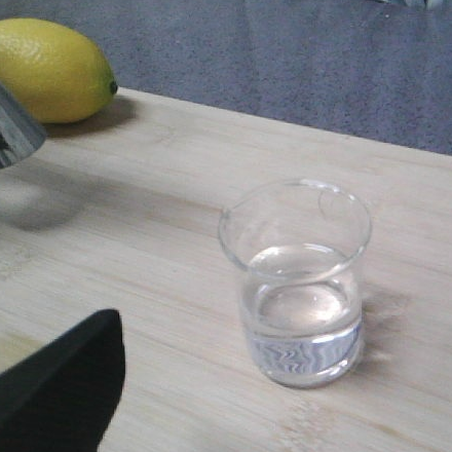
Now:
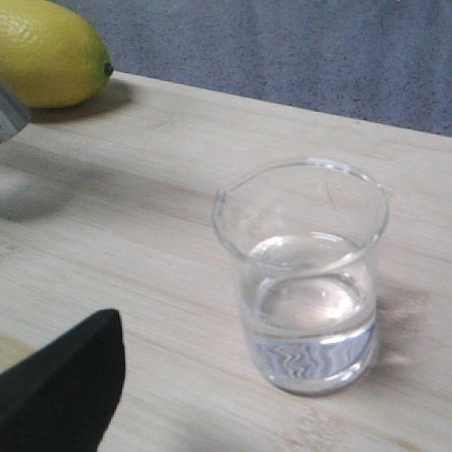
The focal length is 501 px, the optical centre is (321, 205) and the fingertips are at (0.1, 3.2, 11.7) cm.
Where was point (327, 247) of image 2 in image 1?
[319, 257]
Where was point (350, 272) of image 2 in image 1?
[339, 279]
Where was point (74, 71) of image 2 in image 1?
[82, 90]
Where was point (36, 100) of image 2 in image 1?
[46, 116]
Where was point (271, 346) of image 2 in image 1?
[269, 345]
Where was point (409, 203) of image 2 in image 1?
[394, 215]
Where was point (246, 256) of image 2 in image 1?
[246, 266]
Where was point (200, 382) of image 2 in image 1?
[205, 377]
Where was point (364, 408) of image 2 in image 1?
[351, 399]
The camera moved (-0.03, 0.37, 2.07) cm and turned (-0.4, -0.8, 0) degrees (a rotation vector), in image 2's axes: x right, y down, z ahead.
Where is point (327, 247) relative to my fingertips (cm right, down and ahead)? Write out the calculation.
Same point in image 1: (319, 257)
Lens distortion: small
With the camera's turn undone = (319, 257) rotated by (0.4, 0.8, 0) degrees = (326, 253)
Shift in y = 253 − 247 = 6 px, too small to triangulate
Depth by eye ≈ 17.6 cm
Right of the camera = (x − centre x) × depth / focal length = (327 − 321) × 17.6 / 501 = 0.2 cm
Down from the camera = (y − centre y) × depth / focal length = (247 − 205) × 17.6 / 501 = 1.5 cm
Offset = (right, down, depth) − fingertips = (0.2, 1.5, 17.6) − (0.1, 3.2, 11.7) = (0.1, -1.7, 5.9) cm
Would closing now pinch that exact spot? no
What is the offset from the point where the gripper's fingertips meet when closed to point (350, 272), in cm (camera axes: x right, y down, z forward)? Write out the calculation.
Same point in image 1: (339, 279)
Lens distortion: small
With the camera's turn undone = (339, 279) rotated by (0.4, 0.8, 0) degrees = (346, 275)
Shift in x = 346 − 350 = -4 px, too small to triangulate
Depth by eye ≈ 16.1 cm
Right of the camera = (x − centre x) × depth / focal length = (350 − 321) × 16.1 / 501 = 0.9 cm
Down from the camera = (y − centre y) × depth / focal length = (272 − 205) × 16.1 / 501 = 2.2 cm
Offset = (right, down, depth) − fingertips = (0.9, 2.2, 16.1) − (0.1, 3.2, 11.7) = (0.8, -1.0, 4.4) cm
Would closing now pinch that exact spot? no
